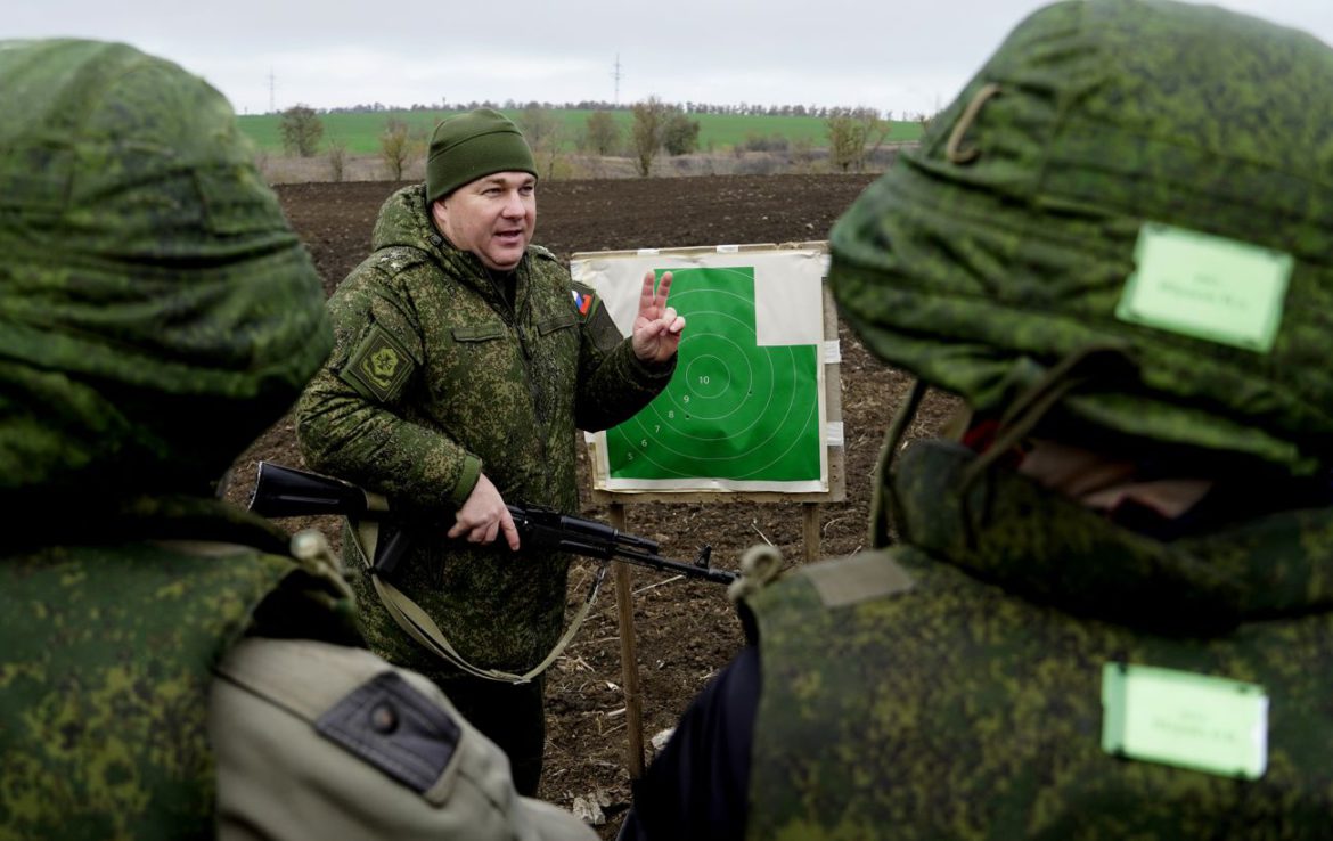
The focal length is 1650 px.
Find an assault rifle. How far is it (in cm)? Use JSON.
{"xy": [525, 517], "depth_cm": 304.1}
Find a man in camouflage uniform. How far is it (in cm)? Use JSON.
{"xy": [473, 418], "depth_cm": 301.3}
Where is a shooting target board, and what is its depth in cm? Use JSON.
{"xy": [728, 376], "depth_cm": 373.0}
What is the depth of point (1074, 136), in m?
1.828
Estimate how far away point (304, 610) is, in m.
1.970
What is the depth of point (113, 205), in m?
1.864
